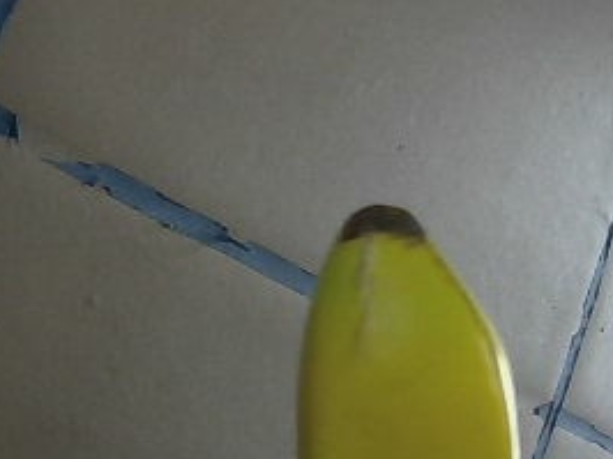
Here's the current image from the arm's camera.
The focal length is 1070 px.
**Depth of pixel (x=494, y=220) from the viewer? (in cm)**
54.2 centimeters.

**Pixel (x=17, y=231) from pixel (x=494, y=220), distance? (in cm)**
26.5 centimeters.

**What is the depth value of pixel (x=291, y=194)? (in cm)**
44.4 centimeters.

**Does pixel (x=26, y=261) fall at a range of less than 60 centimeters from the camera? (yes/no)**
Yes.

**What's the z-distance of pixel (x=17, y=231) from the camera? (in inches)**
14.2 inches.

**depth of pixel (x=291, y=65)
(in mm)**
433 millimeters.

